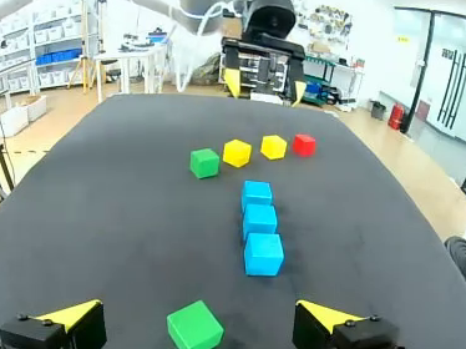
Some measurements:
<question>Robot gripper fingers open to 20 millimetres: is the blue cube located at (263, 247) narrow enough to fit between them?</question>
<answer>no</answer>
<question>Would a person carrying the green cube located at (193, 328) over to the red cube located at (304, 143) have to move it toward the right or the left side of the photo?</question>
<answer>right</answer>
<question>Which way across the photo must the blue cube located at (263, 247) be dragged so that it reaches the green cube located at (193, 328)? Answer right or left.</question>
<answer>left</answer>
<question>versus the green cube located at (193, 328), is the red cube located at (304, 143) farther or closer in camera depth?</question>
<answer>farther</answer>
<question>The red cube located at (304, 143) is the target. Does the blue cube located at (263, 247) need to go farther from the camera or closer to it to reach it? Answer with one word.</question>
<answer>farther</answer>
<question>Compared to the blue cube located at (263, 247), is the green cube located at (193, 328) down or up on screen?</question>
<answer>down</answer>
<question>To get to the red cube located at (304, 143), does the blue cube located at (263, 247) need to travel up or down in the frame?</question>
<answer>up</answer>
